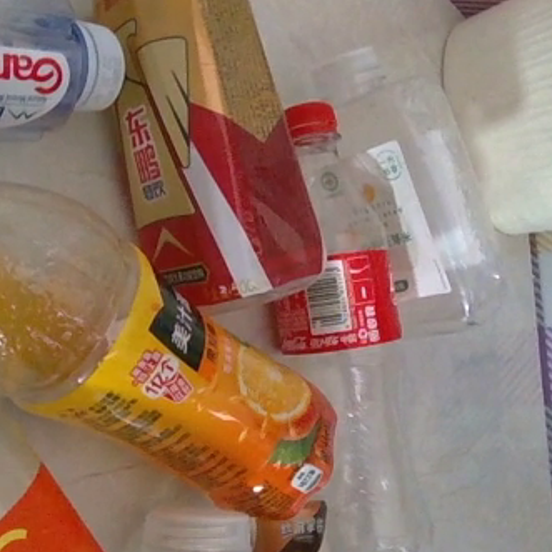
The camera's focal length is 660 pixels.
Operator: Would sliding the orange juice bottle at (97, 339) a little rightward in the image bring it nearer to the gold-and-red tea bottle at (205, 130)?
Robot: yes
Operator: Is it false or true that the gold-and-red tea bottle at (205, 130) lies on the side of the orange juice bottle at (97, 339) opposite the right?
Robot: false
